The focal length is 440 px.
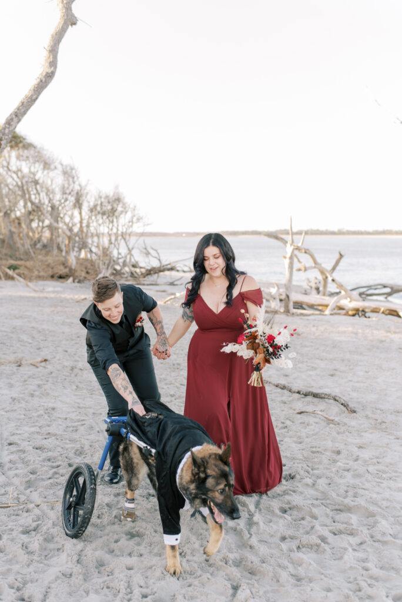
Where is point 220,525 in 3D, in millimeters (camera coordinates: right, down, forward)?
(122, 1441, 2797)

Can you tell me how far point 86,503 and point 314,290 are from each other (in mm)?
17076

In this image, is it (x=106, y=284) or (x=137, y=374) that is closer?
(x=106, y=284)

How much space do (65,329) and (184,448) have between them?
8846mm

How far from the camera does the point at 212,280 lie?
13.4 feet

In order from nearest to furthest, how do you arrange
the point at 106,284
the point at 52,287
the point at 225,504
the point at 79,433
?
1. the point at 225,504
2. the point at 106,284
3. the point at 79,433
4. the point at 52,287

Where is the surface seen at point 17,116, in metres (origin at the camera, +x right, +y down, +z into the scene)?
(-2.99, -3.01, 7.12)

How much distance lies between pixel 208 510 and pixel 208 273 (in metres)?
2.08

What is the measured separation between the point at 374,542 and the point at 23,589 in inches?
98.3

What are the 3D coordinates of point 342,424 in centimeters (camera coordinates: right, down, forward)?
(186, 162, 571)

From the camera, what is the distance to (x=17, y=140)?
29.4 metres

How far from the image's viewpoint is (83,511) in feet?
10.0

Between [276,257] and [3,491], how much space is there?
68979 millimetres

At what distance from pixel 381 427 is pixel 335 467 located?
147 centimetres

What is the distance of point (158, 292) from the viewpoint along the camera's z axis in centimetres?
1906

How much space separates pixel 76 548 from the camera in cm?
313

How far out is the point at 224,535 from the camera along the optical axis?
11.0ft

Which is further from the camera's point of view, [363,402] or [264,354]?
[363,402]

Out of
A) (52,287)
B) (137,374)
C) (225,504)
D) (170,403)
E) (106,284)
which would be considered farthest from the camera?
(52,287)

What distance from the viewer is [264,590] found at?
2.80 m

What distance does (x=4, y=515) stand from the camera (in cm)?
351

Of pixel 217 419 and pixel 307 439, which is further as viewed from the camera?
pixel 307 439

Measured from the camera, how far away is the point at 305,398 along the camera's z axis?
22.2ft
